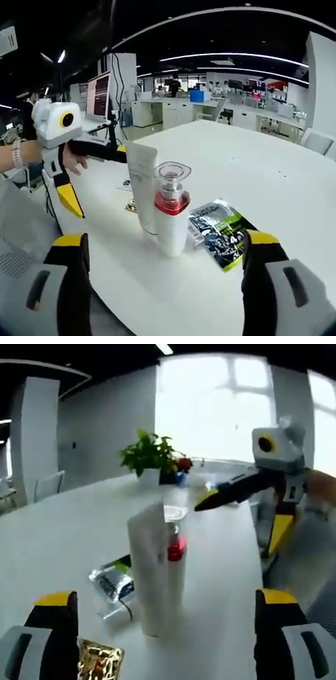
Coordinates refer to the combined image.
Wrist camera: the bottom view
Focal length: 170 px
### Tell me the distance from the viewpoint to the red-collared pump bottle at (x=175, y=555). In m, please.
about 0.174 m

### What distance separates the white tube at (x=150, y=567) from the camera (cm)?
about 12.2 cm

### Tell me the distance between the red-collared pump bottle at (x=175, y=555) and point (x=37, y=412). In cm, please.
about 281.9 cm

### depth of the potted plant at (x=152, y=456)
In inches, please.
about 36.9 in

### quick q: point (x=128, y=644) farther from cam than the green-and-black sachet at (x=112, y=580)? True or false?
false

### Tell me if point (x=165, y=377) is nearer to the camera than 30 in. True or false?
false

